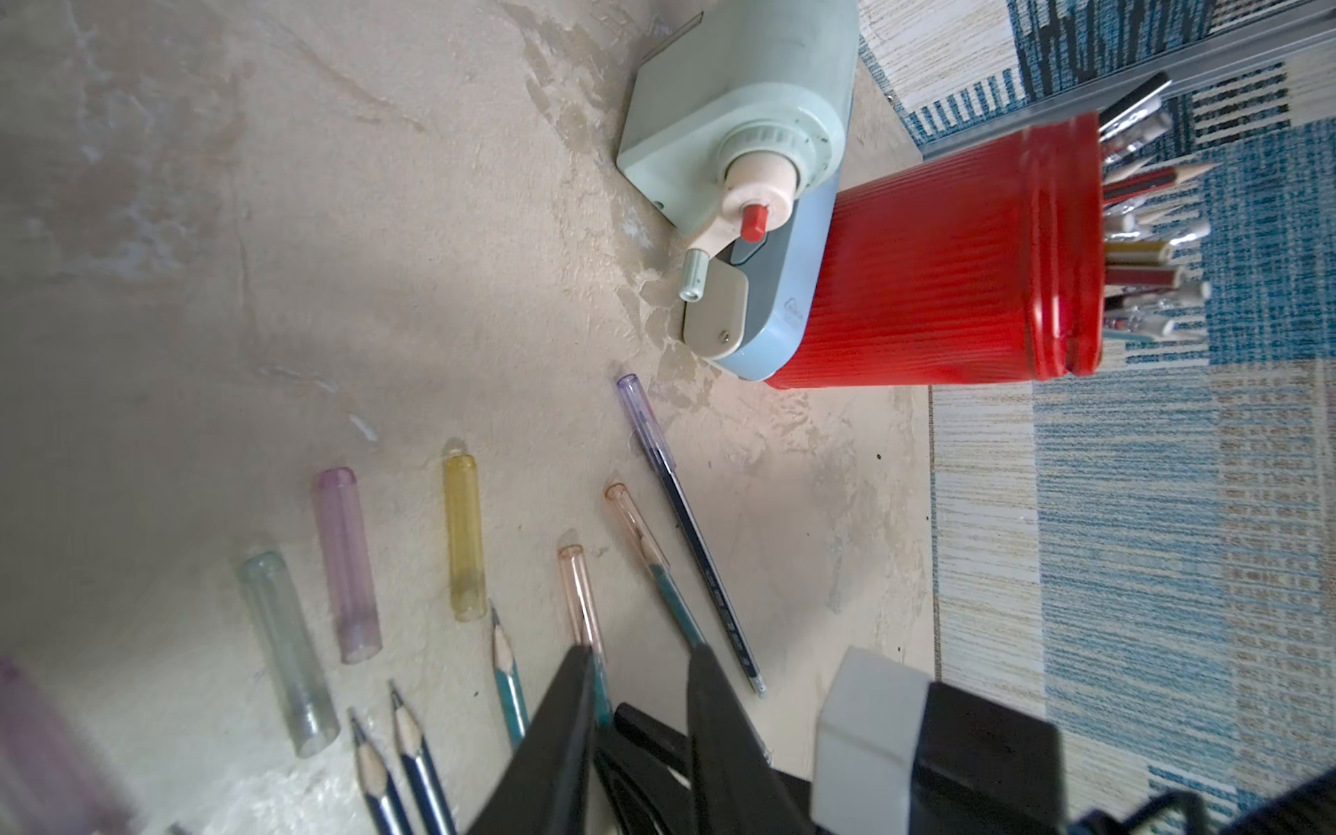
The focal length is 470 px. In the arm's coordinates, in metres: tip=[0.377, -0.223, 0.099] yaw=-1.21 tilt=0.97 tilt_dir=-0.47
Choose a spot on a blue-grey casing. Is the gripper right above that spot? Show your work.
Blue-grey casing: pixel (781, 289)
Where the gripper would land: (473, 599)
Offset right in the image ≈ 0.111 m
Offset up in the image ≈ 0.110 m
Image right, in the arm's axes = (cos(yaw), sin(yaw)) = (cos(-1.21), sin(-1.21)) = (0.353, -0.936)
Image up, in the arm's axes = (-sin(yaw), cos(yaw)) = (0.936, 0.353)
Move = offset right × image right + offset up × image up = 0.111 × (0.353, -0.936) + 0.110 × (0.936, 0.353) = (0.142, -0.065) m
Target = tip + move = (0.377, -0.223) + (0.142, -0.065) = (0.519, -0.288) m
Distance to move = √(0.142² + (-0.065)²) = 0.156 m
Lined up (within 0.02 m)? 0.156 ≥ 0.02, so no
